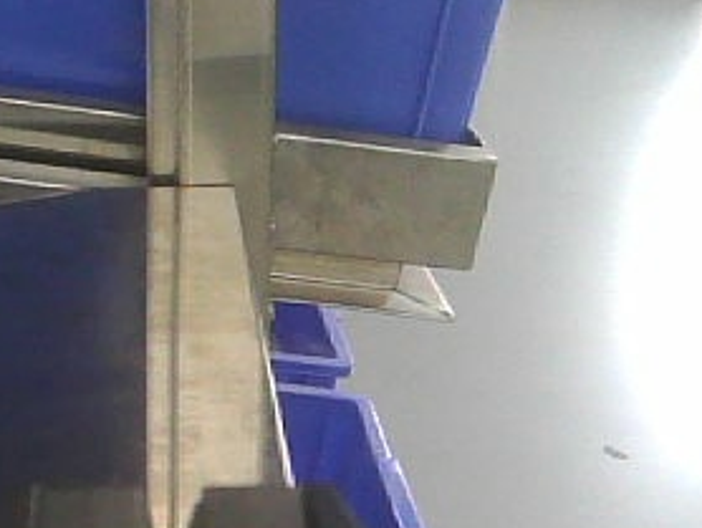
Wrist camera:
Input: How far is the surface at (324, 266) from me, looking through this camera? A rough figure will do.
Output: 0.71 metres.
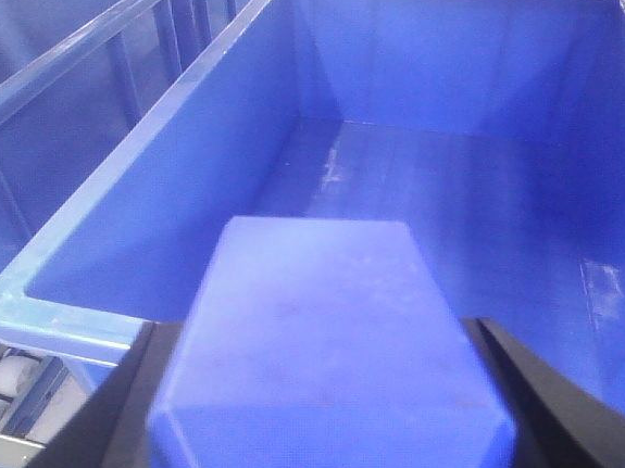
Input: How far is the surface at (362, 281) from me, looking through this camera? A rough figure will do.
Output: 0.09 metres.
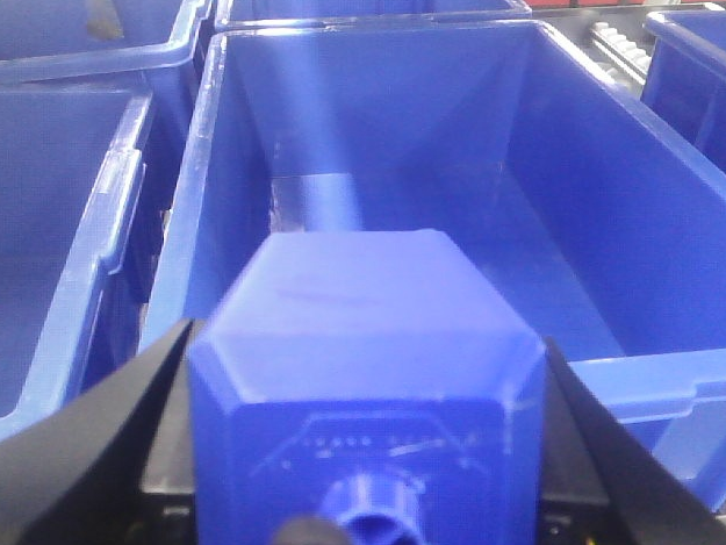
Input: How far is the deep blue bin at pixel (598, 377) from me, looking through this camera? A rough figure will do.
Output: 0.25 metres.
